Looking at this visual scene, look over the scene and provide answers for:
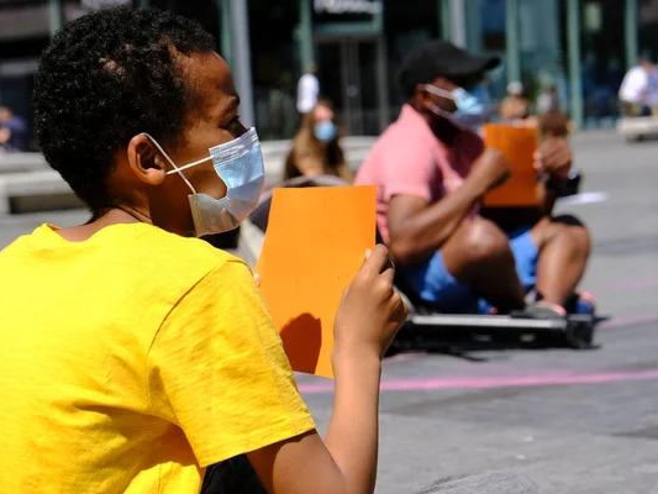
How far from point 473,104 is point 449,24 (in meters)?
25.3

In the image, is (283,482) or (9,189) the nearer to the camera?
(283,482)

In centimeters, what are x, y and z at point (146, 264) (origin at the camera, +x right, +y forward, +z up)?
(-27, 203, -3)

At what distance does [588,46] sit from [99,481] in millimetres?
32658

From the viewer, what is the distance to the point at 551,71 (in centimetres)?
3302

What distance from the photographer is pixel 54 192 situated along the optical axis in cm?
1643

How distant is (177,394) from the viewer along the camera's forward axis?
197 cm

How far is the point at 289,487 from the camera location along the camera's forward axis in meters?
2.03

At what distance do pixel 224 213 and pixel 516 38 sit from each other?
3083cm

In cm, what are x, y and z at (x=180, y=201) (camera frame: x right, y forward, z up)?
(-24, 228, 7)

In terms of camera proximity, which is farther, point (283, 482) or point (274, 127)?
point (274, 127)

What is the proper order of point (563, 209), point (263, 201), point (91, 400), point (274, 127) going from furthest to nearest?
point (274, 127)
point (563, 209)
point (263, 201)
point (91, 400)

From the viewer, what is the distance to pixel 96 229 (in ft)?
7.28

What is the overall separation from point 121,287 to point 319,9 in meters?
28.1

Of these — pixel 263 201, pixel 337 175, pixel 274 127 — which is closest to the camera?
pixel 263 201

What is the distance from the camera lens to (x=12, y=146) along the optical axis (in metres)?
25.9

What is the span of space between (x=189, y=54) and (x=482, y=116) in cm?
484

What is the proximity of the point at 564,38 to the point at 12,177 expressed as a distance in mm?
18812

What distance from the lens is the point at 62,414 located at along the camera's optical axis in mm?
1980

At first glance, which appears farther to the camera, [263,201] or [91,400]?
[263,201]

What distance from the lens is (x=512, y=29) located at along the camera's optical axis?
106 feet

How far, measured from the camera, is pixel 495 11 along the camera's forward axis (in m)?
32.4

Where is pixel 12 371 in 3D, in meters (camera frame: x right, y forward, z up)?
(-0.46, 2.02, -0.18)
